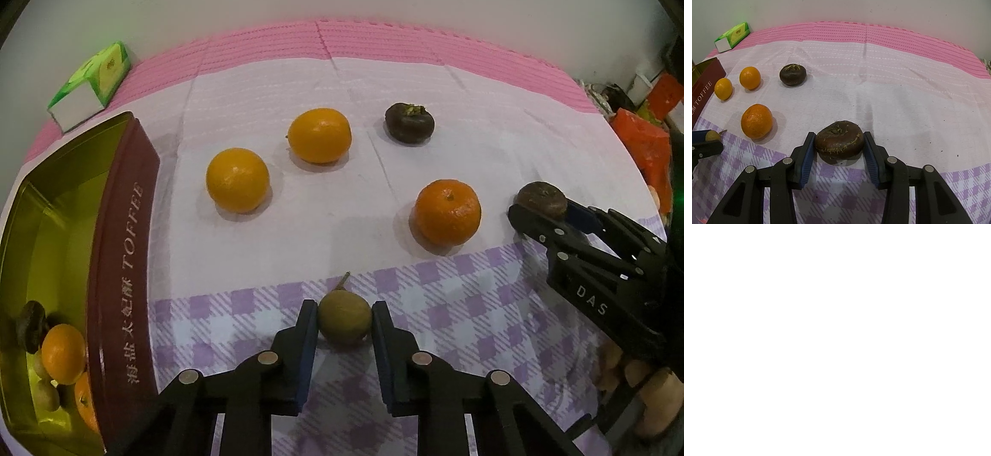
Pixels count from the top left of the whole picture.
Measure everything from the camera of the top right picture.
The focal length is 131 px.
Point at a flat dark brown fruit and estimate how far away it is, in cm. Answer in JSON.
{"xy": [839, 142], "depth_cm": 9.5}
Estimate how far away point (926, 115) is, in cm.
13.7
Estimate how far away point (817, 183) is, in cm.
9.7
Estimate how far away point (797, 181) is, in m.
0.063
